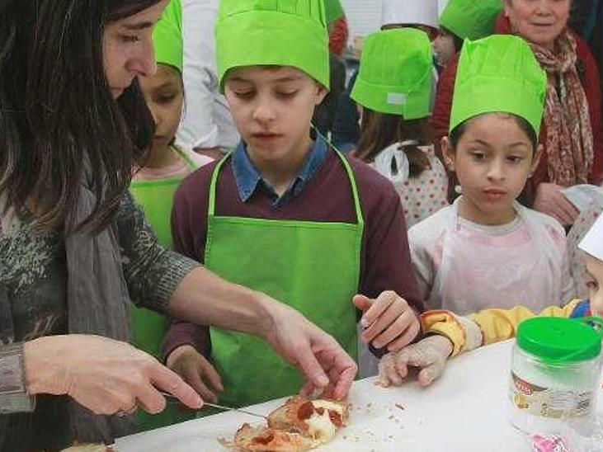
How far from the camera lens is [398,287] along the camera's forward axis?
4.81 feet

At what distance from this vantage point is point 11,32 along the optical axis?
84 centimetres

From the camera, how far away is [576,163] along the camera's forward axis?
223 cm

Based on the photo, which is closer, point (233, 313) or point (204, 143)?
point (233, 313)

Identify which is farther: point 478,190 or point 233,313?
point 478,190

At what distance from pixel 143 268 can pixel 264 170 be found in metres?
0.40

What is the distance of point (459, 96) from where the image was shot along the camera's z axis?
1.79 metres

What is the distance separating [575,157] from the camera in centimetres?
223

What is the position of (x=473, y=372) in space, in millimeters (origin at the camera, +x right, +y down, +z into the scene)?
(253, 215, 1199)

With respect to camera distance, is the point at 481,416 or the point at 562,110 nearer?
the point at 481,416

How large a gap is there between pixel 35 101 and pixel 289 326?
47cm

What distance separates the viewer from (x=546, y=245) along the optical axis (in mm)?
1770

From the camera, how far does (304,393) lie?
1133mm

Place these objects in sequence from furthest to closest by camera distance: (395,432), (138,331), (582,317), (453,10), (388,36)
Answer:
(453,10) → (388,36) → (138,331) → (582,317) → (395,432)

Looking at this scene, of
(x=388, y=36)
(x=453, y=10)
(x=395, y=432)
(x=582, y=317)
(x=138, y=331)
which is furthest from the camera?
(x=453, y=10)

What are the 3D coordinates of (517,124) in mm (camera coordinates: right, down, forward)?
(454, -214, 1714)

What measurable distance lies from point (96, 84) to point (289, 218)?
2.03ft

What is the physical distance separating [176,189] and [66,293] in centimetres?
67

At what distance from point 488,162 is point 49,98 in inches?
42.1

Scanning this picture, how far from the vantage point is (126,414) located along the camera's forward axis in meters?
1.05

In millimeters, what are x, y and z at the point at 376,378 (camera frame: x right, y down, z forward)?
(110, 222, 1191)

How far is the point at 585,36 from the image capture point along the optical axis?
2704mm

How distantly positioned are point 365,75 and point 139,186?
0.81m
